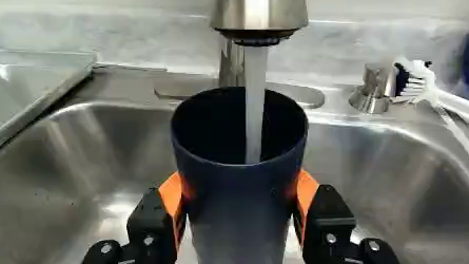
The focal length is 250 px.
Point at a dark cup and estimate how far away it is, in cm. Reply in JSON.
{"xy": [240, 204], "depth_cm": 12.1}
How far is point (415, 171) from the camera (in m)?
0.32
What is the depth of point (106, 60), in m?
0.47
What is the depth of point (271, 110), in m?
0.17
